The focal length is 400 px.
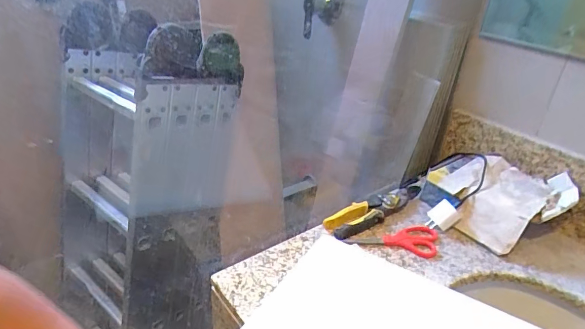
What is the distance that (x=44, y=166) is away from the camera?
1.232m

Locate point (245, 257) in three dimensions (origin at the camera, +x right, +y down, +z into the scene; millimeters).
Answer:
(-76, 153, 645)

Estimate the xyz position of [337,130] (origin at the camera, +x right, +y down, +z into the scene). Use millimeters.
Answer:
(120, -89, 1044)

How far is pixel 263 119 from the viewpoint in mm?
1294

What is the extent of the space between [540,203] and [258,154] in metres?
0.571

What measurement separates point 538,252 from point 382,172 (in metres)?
0.336

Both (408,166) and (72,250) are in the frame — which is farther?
(72,250)

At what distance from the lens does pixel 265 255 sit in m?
0.649

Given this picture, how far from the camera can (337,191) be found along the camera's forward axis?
793mm

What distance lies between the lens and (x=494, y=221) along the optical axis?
69.3cm

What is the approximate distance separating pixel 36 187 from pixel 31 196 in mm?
30

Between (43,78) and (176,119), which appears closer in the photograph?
(176,119)

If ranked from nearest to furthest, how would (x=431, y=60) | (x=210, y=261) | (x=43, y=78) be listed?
(x=210, y=261), (x=431, y=60), (x=43, y=78)

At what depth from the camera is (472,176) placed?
74.1 centimetres

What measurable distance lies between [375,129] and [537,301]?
47.1cm

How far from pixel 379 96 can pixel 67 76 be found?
2.517ft

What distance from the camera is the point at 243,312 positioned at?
553 millimetres

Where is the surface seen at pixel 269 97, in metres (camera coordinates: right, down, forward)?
(-0.071, -0.205, 1.217)

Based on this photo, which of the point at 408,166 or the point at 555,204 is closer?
the point at 555,204

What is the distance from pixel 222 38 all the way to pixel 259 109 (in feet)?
1.444

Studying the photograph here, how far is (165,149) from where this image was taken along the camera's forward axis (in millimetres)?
861

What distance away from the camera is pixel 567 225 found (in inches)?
28.52

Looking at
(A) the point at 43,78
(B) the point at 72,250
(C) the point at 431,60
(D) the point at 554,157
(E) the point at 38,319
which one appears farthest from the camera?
(B) the point at 72,250
